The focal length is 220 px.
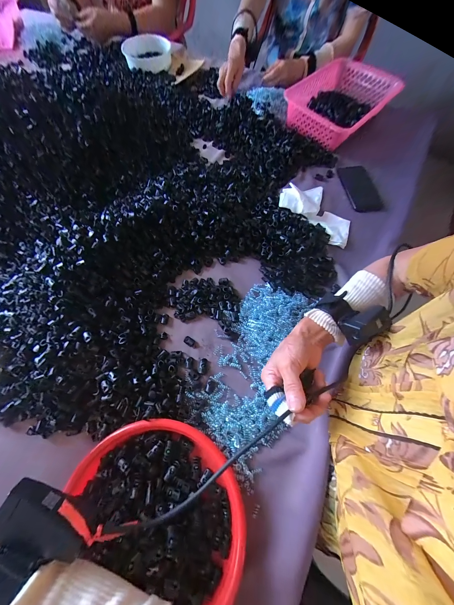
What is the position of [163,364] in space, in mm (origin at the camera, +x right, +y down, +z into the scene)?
(-114, 111, 386)

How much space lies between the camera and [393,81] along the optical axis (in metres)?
0.621

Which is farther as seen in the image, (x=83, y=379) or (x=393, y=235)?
(x=393, y=235)

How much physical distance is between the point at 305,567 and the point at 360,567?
8.13 inches

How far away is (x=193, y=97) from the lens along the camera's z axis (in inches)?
26.28

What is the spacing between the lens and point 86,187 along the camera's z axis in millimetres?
500

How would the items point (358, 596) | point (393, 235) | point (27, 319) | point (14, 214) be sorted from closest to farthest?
point (358, 596)
point (27, 319)
point (14, 214)
point (393, 235)

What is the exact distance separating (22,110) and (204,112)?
0.438 m

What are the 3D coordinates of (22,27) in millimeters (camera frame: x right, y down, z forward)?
(-823, -1106, 872)

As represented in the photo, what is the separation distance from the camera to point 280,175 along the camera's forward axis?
567 mm

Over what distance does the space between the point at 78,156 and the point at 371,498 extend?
29.50 inches

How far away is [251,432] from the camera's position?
13.57 inches

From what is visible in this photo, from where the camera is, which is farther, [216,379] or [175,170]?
[175,170]

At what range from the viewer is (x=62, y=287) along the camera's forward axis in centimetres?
37.3

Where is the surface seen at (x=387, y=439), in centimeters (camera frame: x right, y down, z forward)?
(15.7, 13.4, 21.1)

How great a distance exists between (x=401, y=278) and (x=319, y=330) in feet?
0.486

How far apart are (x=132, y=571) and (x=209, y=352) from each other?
28.3cm

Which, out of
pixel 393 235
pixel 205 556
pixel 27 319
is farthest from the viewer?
pixel 393 235

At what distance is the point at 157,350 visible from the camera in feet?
1.307

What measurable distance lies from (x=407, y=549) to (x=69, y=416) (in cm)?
43.0

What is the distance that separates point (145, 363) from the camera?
1.242ft

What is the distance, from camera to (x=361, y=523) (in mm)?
168

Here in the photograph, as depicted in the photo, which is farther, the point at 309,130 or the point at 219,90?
the point at 219,90
